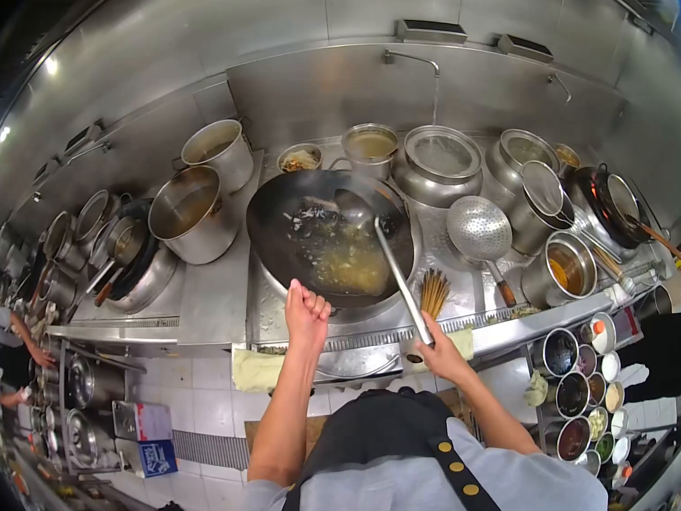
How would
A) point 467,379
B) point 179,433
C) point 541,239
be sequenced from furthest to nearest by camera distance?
point 179,433
point 541,239
point 467,379

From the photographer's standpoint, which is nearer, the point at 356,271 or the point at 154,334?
the point at 356,271

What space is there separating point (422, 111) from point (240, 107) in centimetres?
93.6

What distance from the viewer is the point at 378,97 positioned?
116.8cm

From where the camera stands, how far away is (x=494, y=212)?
35.90 inches

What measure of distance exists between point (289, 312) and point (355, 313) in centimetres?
43.2

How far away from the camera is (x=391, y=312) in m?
0.882

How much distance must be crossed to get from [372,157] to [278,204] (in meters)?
0.454

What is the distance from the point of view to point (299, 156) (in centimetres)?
112.9

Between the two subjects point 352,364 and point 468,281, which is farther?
point 468,281

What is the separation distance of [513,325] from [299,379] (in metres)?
0.724

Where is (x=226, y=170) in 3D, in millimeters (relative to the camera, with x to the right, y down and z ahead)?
(-471, -348, 1023)

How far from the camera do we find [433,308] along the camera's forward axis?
755 millimetres

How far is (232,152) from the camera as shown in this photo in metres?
0.982

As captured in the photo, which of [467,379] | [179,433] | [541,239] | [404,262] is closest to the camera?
[467,379]

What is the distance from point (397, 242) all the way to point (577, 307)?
81.0 centimetres

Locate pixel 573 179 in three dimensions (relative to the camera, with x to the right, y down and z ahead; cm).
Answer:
(124.8, -42.6, 104.2)

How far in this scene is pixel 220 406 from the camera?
4.827ft

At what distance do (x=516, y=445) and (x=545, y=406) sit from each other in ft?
1.692

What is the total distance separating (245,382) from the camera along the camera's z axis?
72.1 cm

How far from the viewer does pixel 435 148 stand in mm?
1028

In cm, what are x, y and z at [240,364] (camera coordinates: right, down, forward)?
(-30.7, 32.7, 74.6)
